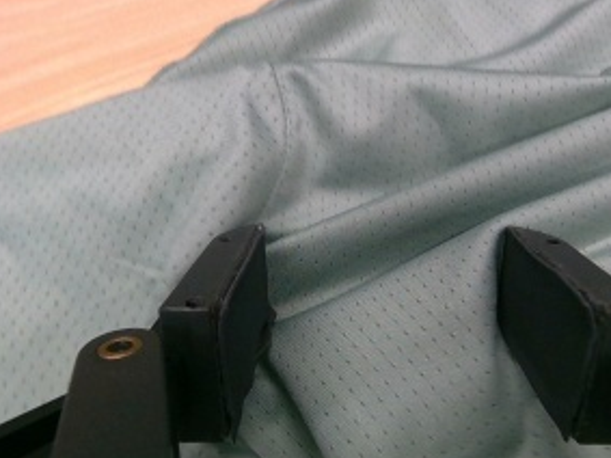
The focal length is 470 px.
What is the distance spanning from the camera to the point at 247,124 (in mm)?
124

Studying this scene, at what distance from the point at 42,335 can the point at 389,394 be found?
72 millimetres

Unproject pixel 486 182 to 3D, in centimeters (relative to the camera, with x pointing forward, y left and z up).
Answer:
(10.9, -4.3, 1.1)

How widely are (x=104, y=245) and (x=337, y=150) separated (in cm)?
5.9

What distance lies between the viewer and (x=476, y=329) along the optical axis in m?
0.091

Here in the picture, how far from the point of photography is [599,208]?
0.104 m

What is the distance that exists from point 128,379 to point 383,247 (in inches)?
2.31

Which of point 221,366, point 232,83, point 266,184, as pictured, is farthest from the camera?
point 232,83

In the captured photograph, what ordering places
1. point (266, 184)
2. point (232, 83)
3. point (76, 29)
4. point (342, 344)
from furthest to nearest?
point (76, 29), point (232, 83), point (266, 184), point (342, 344)

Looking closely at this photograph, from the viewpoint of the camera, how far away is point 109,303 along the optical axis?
0.335ft

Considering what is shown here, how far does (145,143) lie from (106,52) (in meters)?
0.053

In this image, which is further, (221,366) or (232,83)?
(232,83)

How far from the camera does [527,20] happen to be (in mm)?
154

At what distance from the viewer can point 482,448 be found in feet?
0.277

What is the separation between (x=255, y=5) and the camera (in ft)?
0.543

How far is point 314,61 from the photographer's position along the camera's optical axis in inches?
5.52

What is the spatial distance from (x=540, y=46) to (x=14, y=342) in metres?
0.162

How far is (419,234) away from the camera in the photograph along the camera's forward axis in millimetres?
105

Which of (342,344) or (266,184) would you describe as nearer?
(342,344)

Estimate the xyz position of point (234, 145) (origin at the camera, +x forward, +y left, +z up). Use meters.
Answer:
(0.121, 0.018, 0.021)

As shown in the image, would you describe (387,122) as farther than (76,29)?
No

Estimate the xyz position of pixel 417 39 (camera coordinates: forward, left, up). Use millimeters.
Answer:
(154, -37, 63)

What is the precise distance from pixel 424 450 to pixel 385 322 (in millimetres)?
25
